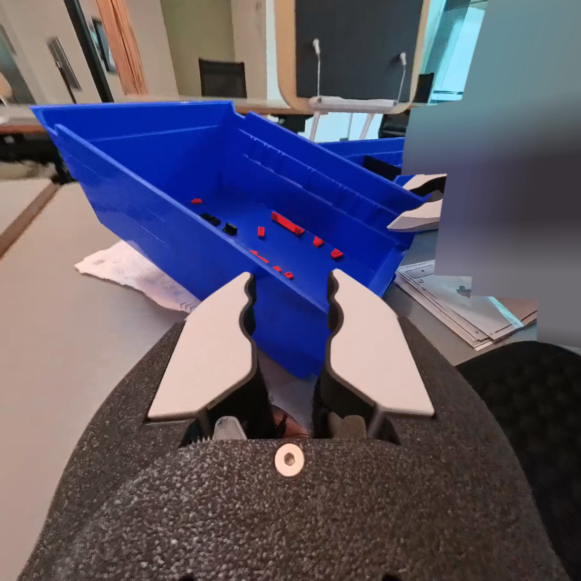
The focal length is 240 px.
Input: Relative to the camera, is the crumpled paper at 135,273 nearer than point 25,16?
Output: Yes
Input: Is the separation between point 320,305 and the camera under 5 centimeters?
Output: No
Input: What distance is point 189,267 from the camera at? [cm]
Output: Its depth is about 18.9 centimeters.
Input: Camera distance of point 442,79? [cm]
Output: 428.4 centimeters, roughly.
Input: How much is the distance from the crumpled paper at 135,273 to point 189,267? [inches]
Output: Estimated: 5.5 inches.
